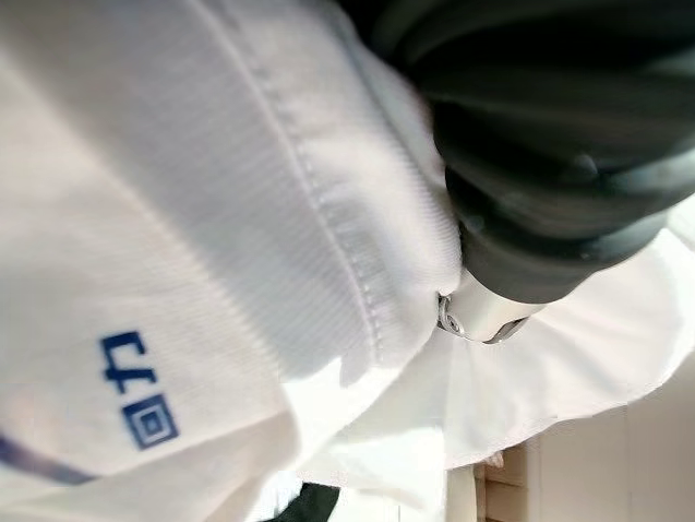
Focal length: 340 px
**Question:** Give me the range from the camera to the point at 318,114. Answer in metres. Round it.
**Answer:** 0.07

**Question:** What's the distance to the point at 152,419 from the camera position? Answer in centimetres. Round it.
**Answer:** 6

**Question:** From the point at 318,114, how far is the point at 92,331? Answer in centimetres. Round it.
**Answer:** 6

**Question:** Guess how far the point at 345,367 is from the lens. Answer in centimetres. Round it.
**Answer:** 8

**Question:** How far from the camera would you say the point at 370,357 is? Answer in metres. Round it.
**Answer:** 0.08

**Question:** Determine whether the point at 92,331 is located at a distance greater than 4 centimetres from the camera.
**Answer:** Yes.

